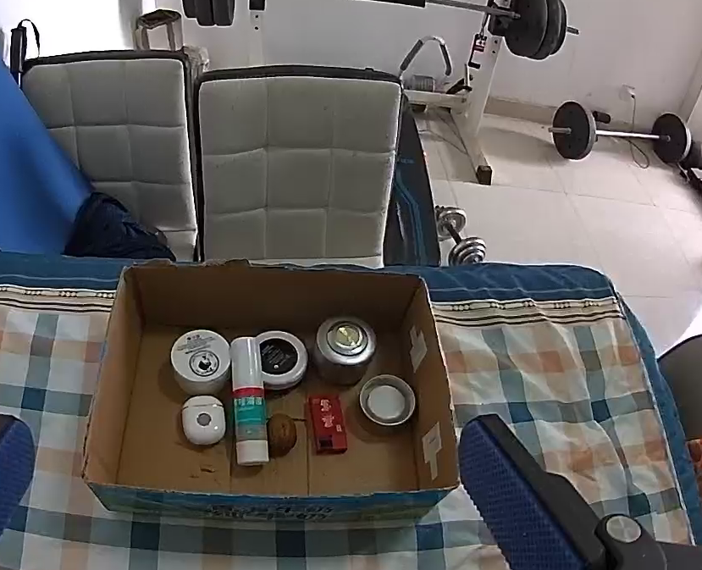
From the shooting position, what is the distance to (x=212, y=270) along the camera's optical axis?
529mm

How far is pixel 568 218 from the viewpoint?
1.994 m

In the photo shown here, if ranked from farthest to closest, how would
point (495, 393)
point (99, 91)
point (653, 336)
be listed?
point (653, 336), point (99, 91), point (495, 393)

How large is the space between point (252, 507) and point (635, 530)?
1.263ft

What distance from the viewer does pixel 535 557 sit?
8.3 cm

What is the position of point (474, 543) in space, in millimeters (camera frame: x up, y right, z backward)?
(-260, 137, -477)

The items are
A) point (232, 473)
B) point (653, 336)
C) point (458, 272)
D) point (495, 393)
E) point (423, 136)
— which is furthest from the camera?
point (423, 136)

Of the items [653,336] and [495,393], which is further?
[653,336]

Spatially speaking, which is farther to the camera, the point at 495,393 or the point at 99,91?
the point at 99,91

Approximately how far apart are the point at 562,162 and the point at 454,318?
76.22 inches

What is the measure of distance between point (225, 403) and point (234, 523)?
133 millimetres

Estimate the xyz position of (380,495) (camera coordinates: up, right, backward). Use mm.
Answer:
(-171, 30, -401)

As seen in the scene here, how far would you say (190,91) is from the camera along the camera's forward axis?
35.12 inches

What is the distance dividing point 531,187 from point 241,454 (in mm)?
1915

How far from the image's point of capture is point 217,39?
1.949 m

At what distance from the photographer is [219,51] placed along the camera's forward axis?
78.62 inches

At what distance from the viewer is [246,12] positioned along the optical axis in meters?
1.846

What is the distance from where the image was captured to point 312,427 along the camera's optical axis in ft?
1.773

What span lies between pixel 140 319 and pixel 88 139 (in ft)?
1.939

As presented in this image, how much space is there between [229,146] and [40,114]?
41.9cm

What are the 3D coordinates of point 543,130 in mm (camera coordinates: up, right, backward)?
(759, 1007, -2445)

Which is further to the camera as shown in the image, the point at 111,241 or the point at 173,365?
the point at 111,241

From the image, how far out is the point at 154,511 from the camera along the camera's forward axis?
1.413ft
